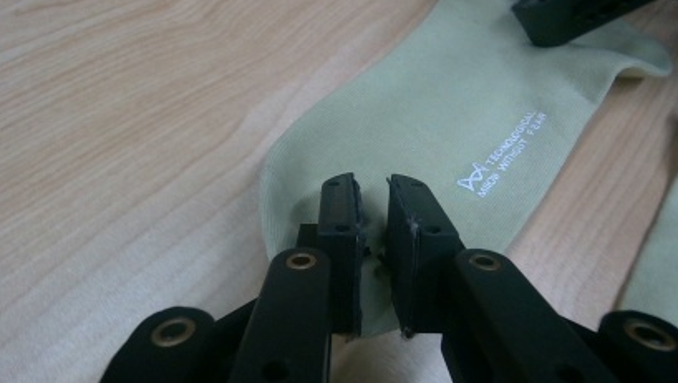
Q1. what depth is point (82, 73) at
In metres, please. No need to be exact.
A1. 0.13 m.

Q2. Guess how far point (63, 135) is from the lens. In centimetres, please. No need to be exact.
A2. 12 cm.

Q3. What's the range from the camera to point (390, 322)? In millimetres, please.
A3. 93 mm.

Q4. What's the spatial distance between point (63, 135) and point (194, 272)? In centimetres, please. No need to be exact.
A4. 7 cm.

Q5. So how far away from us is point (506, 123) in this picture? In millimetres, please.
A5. 123 mm.

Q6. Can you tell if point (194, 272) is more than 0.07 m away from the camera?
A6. Yes.

